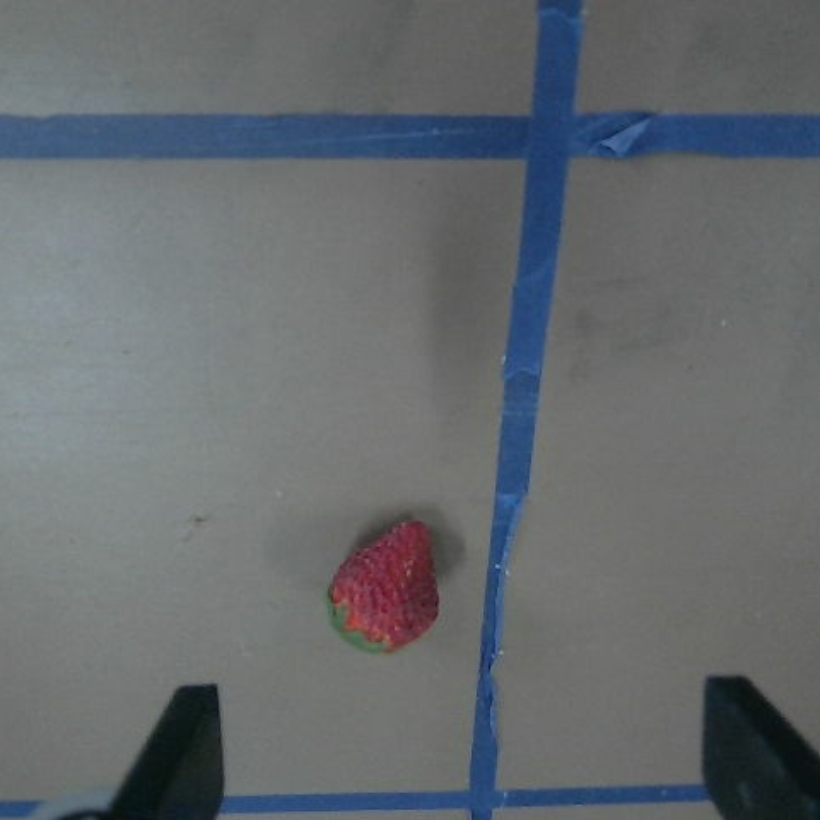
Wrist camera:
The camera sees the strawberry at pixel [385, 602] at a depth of 0.217 m.
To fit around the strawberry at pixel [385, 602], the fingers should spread 0.033 m.
